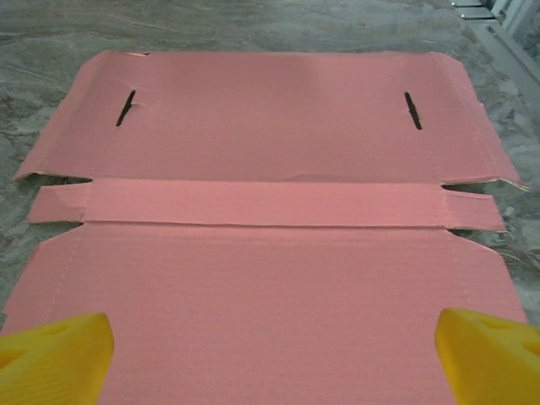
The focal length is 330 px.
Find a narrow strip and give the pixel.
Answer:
(261, 203)

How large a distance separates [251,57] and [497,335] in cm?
26.7

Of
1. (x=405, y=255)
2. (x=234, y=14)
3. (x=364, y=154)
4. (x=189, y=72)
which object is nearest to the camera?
(x=405, y=255)

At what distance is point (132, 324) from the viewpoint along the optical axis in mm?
149

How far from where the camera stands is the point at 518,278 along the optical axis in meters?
0.162

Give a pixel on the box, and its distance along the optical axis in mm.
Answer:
(261,278), 163 mm

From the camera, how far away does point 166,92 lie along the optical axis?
0.825ft

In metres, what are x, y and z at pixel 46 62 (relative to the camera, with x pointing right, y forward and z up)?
(-0.190, 0.276, 0.119)

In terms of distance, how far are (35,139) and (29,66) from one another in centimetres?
9.8

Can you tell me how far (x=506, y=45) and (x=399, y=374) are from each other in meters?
0.355

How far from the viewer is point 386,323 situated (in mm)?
150

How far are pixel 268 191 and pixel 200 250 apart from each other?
5.2 centimetres

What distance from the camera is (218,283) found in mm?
161

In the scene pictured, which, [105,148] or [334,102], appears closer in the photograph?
[105,148]

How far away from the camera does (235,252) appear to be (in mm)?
171

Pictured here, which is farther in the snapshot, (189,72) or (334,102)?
(189,72)

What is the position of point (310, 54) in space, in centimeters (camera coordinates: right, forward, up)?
(3.4, 28.3, 12.8)

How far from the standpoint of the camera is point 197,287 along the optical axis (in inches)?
6.30

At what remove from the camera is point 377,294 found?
158mm
